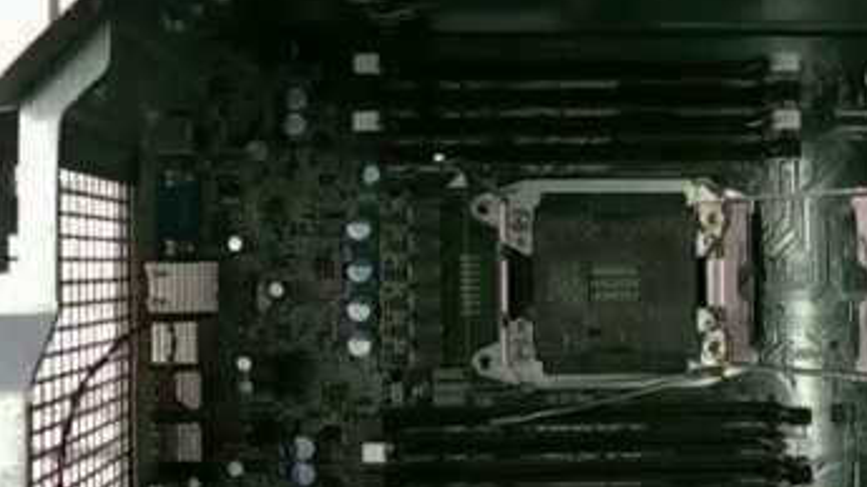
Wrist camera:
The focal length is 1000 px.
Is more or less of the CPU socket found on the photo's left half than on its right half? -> Less.
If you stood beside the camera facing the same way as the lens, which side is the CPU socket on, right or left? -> Right.
